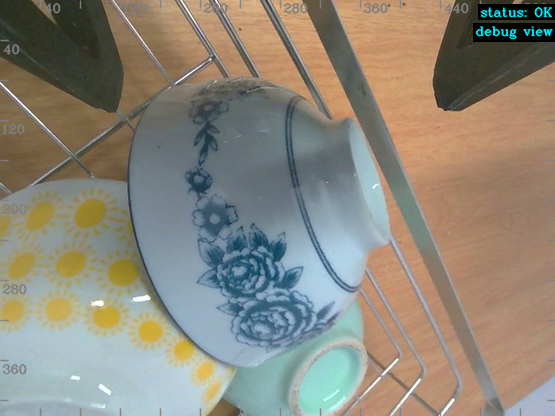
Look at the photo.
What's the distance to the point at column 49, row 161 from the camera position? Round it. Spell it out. Eighteen centimetres.
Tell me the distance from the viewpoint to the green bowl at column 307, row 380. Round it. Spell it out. Eighteen centimetres.
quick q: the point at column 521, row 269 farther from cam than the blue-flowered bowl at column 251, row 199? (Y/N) Y.
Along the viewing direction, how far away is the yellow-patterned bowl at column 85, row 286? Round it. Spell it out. Ten centimetres.
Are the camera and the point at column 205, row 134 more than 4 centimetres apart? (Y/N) Y.
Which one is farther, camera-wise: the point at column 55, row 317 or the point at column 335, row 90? The point at column 335, row 90.
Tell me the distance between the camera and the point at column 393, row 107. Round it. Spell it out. Twenty-eight centimetres.
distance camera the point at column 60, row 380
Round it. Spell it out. Nine centimetres.
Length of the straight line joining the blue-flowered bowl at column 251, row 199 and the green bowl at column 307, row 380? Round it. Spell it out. Thirteen centimetres.
